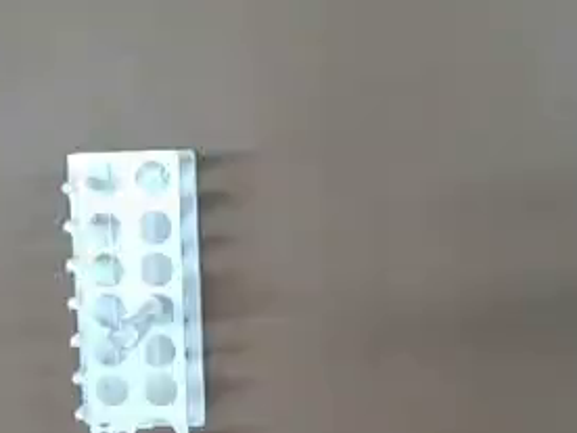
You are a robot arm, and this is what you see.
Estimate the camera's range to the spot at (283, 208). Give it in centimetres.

around 63.5 centimetres

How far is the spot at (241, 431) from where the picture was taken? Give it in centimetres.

around 65.1 centimetres

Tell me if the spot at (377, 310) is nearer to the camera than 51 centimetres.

nope

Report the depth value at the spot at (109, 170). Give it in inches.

around 21.6 inches

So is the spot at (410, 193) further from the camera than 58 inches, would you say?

nope

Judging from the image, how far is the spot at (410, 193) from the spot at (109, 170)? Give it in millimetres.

around 231 millimetres

